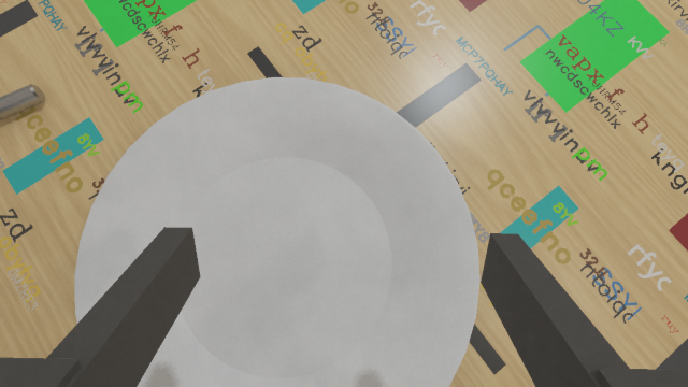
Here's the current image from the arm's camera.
51cm — is the plate at (295,241) closer than that to the camera?

yes

10cm — is the spot at pixel (560,213) closer than that to the camera?

no

48cm — is the spot at pixel (387,36) closer than that to the camera?

yes

60cm — is the spot at pixel (3,67) closer than that to the camera?

yes

